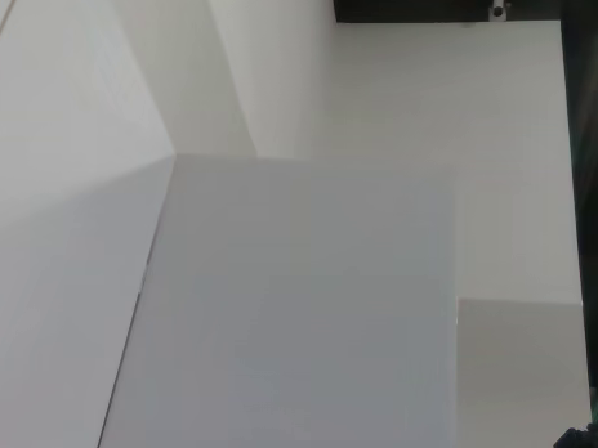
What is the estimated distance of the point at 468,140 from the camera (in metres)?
2.466

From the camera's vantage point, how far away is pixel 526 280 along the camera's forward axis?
7.087 feet

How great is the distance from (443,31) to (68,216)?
219.1 centimetres

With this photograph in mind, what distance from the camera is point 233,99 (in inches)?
59.29

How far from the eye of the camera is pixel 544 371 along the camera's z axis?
2.002 m

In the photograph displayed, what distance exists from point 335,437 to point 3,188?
1.424 feet

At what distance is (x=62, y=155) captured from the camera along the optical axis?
2.623 feet

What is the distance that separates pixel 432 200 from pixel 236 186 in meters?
0.271

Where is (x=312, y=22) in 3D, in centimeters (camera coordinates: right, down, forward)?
(4.0, -59.6, 236.1)

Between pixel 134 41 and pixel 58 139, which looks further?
pixel 134 41

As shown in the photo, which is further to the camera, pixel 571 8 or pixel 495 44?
pixel 571 8

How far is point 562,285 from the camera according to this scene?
2.150 m

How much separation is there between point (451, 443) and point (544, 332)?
4.299 feet

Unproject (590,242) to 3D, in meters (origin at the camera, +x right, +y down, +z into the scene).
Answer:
(1.930, 0.126, 5.218)

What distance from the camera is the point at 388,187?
1.084m

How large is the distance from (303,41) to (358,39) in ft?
1.905

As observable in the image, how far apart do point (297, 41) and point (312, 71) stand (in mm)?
246

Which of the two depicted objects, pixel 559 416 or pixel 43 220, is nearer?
pixel 43 220

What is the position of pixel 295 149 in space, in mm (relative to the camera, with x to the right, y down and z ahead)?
(-9, -199, 2111)

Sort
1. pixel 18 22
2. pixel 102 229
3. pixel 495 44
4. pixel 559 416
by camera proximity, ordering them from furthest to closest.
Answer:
pixel 495 44 > pixel 559 416 > pixel 102 229 > pixel 18 22

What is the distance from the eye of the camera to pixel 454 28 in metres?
2.774

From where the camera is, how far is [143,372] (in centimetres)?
92.4

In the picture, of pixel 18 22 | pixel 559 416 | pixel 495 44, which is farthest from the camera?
pixel 495 44
